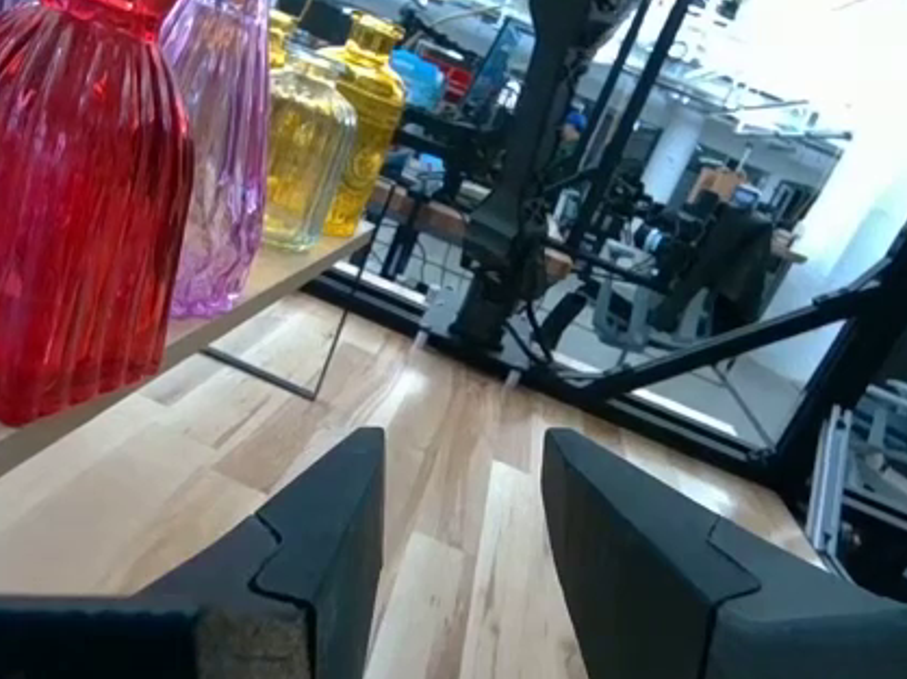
Prompt: Could you work out how far sideways the hand must move to line up with the red vase seen at (42, 202)?
Options: 3.6 inches to the right | 3.6 inches to the left
Response: 3.6 inches to the left

Prompt: how much to move the arm left or right and up or down so it lines up with the yellow vase seen at (369, 83)
Options: 1.3 inches to the left / 2.2 inches up | 1.3 inches to the left / 2.2 inches down | 1.3 inches to the right / 2.2 inches down | 1.3 inches to the right / 2.2 inches up
Response: 1.3 inches to the left / 2.2 inches up

Prompt: Tell me the along-axis distance from the gripper's tips to the red vase seen at (42, 202).
Options: 2.2 inches | 3.3 inches
Response: 2.2 inches

Prompt: Ignoring left-right and up-down, how far ahead of the fingers along the gripper's pointing direction is the yellow vase seen at (369, 83)?
Options: 26.3 inches | 12.7 inches
Response: 12.7 inches

Prompt: I'm the arm. In my wrist camera, how far is the red vase seen at (42, 202) above or below where I'm pointing?
Options: 1.2 inches down | 1.2 inches up
Response: 1.2 inches up

